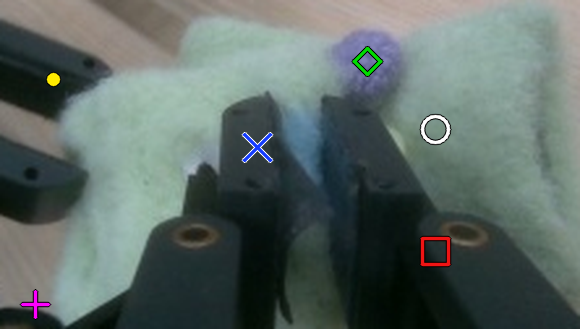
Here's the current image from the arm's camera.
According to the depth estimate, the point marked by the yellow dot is 14.2 cm from the camera.
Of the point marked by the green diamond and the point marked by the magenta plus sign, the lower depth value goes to the point marked by the green diamond.
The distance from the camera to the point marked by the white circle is 12.5 cm.
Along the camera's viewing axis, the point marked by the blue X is 8.9 cm out.
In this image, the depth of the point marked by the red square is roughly 7.0 cm.
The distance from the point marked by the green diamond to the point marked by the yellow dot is 8.0 cm.
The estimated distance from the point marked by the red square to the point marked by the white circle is 6.0 cm.
